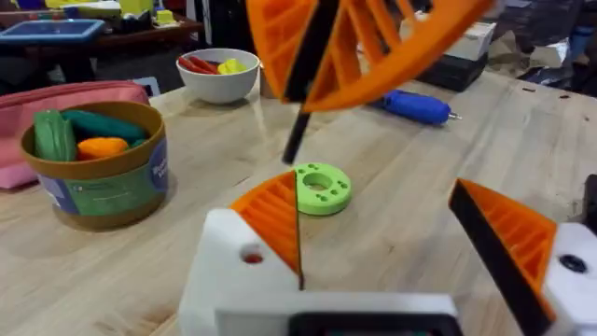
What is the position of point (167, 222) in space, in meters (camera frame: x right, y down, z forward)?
(-0.150, 0.060, 0.396)

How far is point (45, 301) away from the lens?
310mm

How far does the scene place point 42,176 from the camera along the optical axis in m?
0.333

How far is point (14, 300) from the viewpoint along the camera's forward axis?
0.310m

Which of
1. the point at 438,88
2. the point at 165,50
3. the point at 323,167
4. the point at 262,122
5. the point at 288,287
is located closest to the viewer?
the point at 288,287

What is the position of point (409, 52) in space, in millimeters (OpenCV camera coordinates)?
(29, -31, 88)

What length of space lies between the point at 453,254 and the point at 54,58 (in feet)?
4.753

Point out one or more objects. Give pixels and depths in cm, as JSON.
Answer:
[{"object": "thin black pin", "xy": [297, 140], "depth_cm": 12.1}, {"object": "green disc", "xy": [321, 187], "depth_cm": 45.5}, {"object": "bucket", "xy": [97, 163], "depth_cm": 32.1}]

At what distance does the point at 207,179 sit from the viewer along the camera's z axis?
1.521ft

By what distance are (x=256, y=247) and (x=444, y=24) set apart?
99 mm

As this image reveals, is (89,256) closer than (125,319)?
No

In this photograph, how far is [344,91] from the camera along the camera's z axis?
0.324 ft

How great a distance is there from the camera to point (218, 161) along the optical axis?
0.500m

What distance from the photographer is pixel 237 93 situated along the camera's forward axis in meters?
0.620

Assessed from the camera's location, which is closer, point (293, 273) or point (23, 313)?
point (293, 273)

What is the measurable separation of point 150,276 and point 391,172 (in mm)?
341

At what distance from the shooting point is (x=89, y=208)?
1.157 feet

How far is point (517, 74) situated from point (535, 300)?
161.9 cm
